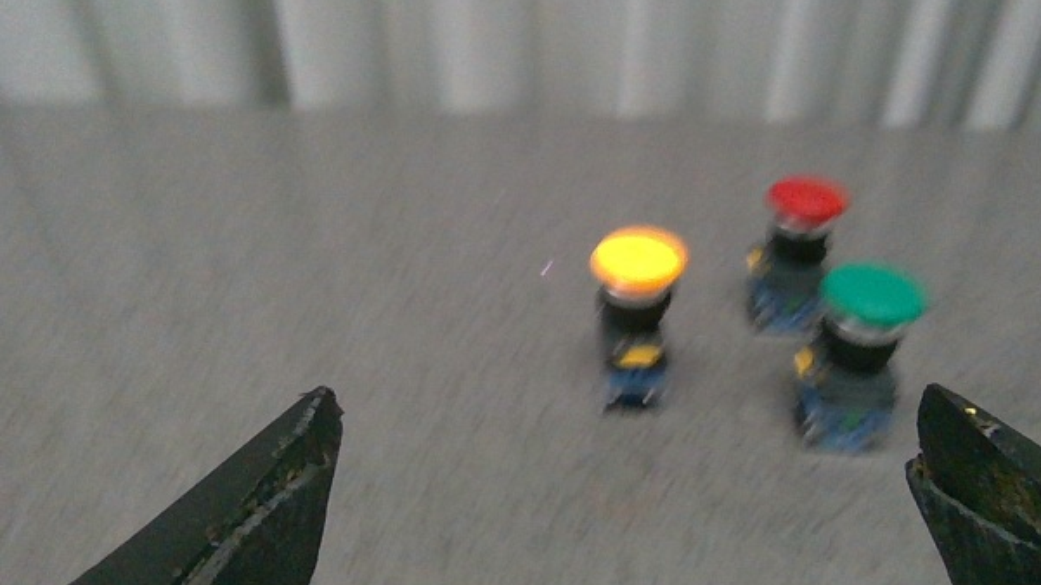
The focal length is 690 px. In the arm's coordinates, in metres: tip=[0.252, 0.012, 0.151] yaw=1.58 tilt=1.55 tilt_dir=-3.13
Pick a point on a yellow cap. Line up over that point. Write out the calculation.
Yellow cap: at (636, 260)
Where the gripper would land: below the image
Gap right in the image ≈ 0.029 m
Gap up in the image ≈ 0.172 m
Image right, in the arm's axes = (cos(yaw), sin(yaw)) = (cos(1.58), sin(1.58)) = (-0.009, 1.000)
Image up, in the arm's axes = (-sin(yaw), cos(yaw)) = (-1.000, -0.009)
Move = gap right × image right + gap up × image up = 0.029 × (-0.009, 1.000) + 0.172 × (-1.000, -0.009) = (-0.172, 0.027) m
New position = tip + move = (0.252, 0.012) + (-0.172, 0.027) = (0.080, 0.039) m
Length of the move = √((-0.172)² + 0.027²) = 0.174 m
Lined up before moving (within 0.02 m)? 0.174 ≥ 0.02, so no
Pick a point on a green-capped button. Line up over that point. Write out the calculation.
Green-capped button: at (879, 295)
Where the gripper would land: below the image
Gap right in the image ≈ 0.119 m
Gap up in the image ≈ 0.142 m
Image right, in the arm's axes = (cos(yaw), sin(yaw)) = (cos(1.58), sin(1.58)) = (-0.009, 1.000)
Image up, in the arm's axes = (-sin(yaw), cos(yaw)) = (-1.000, -0.009)
Move = gap right × image right + gap up × image up = 0.119 × (-0.009, 1.000) + 0.142 × (-1.000, -0.009) = (-0.143, 0.118) m
New position = tip + move = (0.252, 0.012) + (-0.143, 0.118) = (0.109, 0.130) m
Length of the move = √((-0.143)² + 0.118²) = 0.185 m
Lined up before moving (within 0.02 m)? 0.185 ≥ 0.02, so no
